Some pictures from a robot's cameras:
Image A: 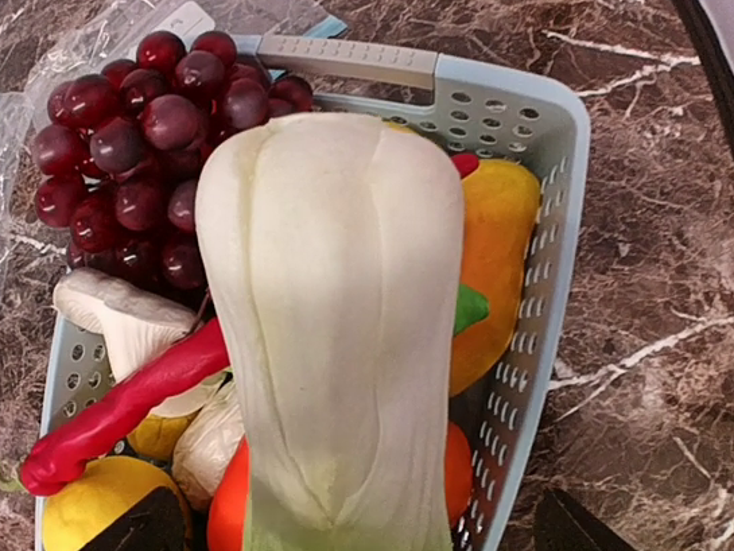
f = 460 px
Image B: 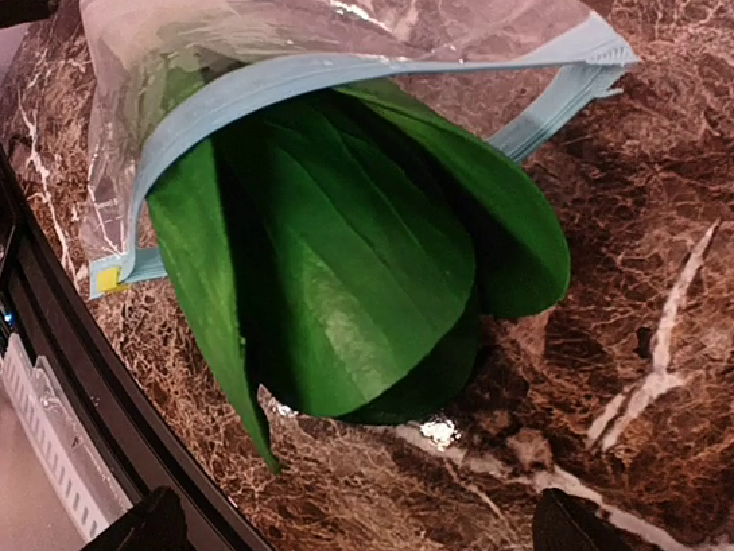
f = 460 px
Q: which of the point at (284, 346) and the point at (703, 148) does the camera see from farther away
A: the point at (703, 148)
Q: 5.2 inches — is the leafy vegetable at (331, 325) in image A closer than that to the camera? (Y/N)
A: Y
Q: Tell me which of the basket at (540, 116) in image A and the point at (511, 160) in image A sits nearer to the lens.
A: the basket at (540, 116) in image A
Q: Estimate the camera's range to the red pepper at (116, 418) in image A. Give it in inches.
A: approximately 6.0 inches
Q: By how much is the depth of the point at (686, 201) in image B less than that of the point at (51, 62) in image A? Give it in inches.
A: 7.2 inches
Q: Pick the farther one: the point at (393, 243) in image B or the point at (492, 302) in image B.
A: the point at (492, 302) in image B
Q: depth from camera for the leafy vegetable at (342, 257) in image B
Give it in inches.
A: approximately 3.1 inches
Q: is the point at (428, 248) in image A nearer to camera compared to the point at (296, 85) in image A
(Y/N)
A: Y
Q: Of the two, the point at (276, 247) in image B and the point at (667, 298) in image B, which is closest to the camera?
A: the point at (276, 247) in image B
